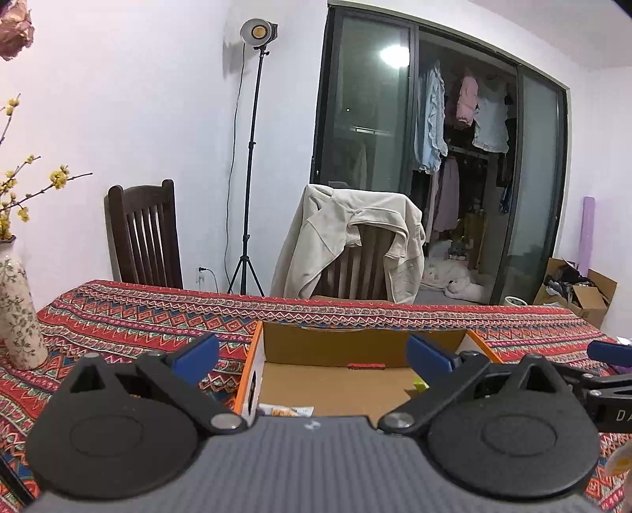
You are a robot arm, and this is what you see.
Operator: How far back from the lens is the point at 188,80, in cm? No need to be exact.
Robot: 100 centimetres
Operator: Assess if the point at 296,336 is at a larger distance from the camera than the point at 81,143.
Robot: No
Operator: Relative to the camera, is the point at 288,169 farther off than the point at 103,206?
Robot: Yes
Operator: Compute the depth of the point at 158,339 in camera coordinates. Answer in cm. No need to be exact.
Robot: 43 centimetres
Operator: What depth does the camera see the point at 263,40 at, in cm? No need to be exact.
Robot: 132 centimetres
